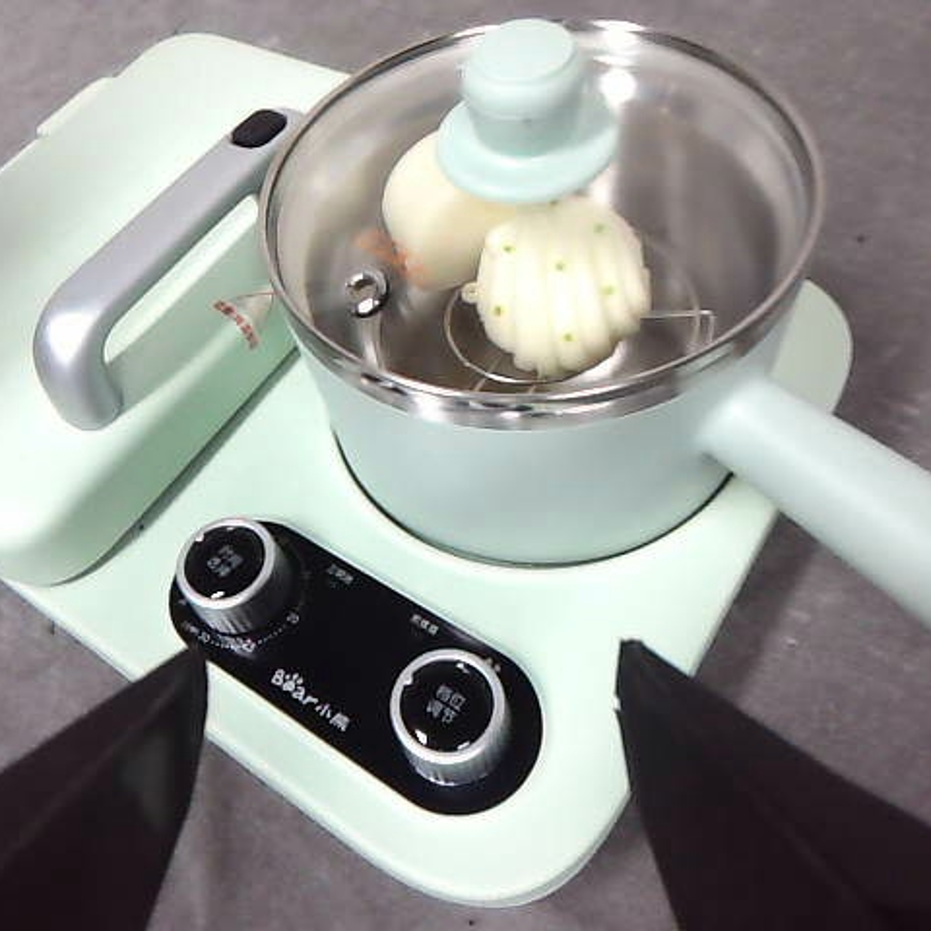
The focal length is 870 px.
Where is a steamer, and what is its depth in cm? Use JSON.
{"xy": [547, 454], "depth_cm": 22.8}
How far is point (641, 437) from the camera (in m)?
0.227
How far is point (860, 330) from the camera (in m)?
0.384
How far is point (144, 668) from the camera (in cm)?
28.5
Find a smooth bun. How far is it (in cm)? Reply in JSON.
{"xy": [429, 210], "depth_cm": 28.9}
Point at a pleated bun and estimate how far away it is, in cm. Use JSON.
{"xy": [563, 288], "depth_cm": 26.1}
